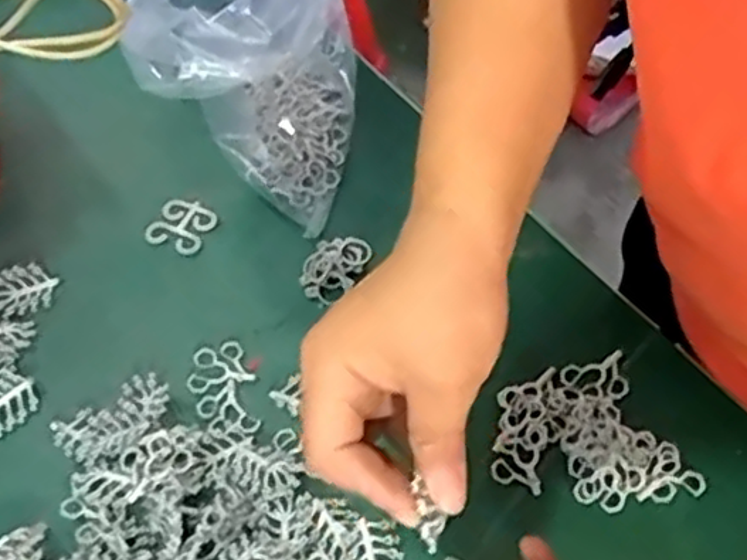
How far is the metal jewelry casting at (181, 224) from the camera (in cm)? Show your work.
Edges: (195, 200), (163, 245)
True size ≈ 3.4 cm
Size in the image = √((195 − 163)² + (245 − 200)²) = 55 px
Focal length ≈ 820 px
Depth = focal length × true size ÷ size in the image = 820 × 3.4 ÷ 55 = 50.7 cm
